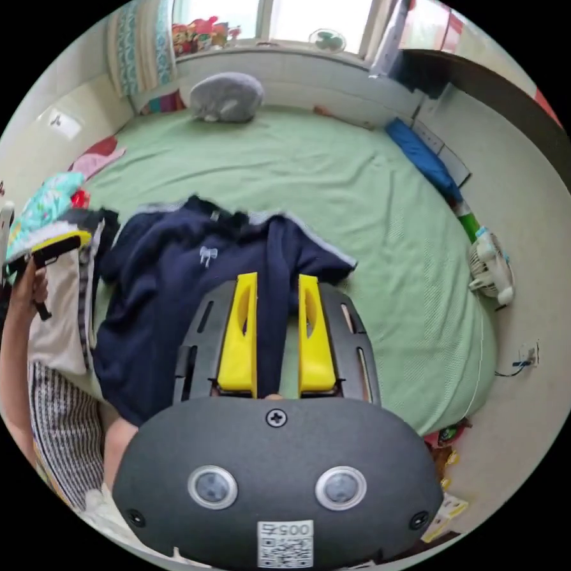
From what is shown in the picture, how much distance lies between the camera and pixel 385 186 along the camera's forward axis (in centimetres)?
53.2

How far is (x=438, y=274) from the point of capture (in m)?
0.417

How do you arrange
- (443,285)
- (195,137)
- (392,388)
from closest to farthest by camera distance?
(392,388) < (443,285) < (195,137)

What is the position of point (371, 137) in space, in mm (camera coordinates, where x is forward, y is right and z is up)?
(735, 495, 838)

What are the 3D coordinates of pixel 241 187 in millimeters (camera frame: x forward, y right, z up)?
(446, -123, 274)

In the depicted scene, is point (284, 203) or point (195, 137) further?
point (195, 137)

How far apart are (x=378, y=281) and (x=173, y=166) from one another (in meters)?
0.736

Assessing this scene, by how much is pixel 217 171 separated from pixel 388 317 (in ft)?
2.057

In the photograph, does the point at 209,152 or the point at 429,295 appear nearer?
the point at 429,295

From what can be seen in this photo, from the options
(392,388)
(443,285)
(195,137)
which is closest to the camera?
(392,388)

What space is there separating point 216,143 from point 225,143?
4.1 centimetres

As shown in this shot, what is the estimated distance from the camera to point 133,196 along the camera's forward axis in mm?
403

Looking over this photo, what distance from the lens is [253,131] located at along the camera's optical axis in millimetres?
610

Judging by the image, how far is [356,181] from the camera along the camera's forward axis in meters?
0.516

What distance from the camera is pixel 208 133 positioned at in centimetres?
58.4

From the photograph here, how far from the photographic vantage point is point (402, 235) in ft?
1.494

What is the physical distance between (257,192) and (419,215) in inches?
22.17

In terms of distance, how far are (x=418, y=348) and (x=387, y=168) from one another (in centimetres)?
71.6

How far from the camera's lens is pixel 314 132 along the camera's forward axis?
0.652 metres

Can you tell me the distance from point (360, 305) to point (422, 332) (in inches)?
7.62

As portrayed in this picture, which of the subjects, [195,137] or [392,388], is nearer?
[392,388]

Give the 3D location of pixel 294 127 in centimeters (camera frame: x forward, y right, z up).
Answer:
(65.9, 4.5, 76.1)

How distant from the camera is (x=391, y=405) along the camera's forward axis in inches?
11.62
